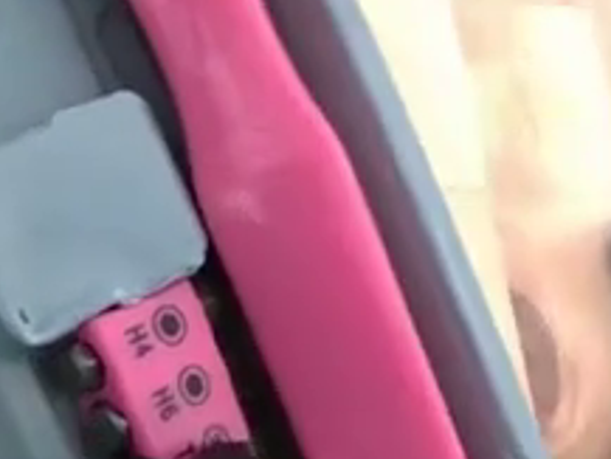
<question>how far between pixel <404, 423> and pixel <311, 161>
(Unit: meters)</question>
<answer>Going straight from pixel <404, 423> to pixel <311, 161> covers 0.031 m.</answer>
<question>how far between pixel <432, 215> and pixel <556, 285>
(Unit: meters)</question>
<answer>Going straight from pixel <432, 215> to pixel <556, 285> covers 0.048 m.</answer>
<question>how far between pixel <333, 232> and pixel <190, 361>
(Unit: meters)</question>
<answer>Going straight from pixel <333, 232> to pixel <190, 361> covers 0.021 m.</answer>
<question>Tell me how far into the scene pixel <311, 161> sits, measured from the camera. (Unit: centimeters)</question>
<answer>The depth of pixel <311, 161> is 10.3 cm.</answer>
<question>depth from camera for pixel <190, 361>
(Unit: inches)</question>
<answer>From the lens, pixel <190, 361> is about 3.8 in away.</answer>
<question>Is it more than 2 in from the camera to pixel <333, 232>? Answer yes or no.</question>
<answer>yes</answer>
